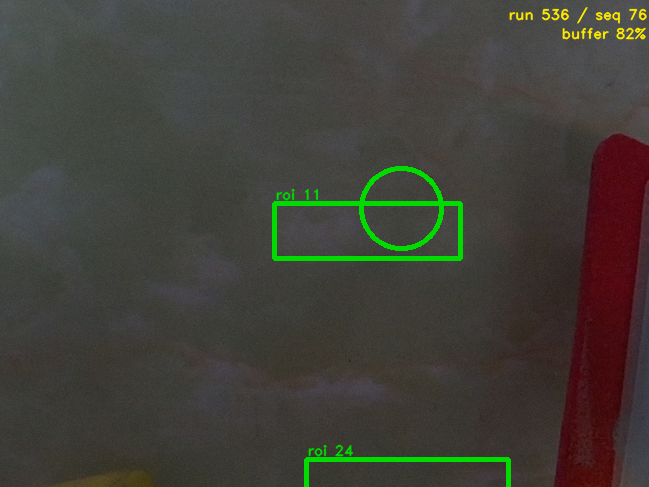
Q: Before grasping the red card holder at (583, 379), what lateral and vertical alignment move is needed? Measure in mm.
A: The lateral and vertical move bringing the gripper in line with the red card holder at (583, 379) is 36 mm to the right and 6 mm up.
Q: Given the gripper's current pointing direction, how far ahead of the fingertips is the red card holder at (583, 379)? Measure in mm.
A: Moving straight along its axis, the tool tip reaches the level of the red card holder at (583, 379) after 18 mm.
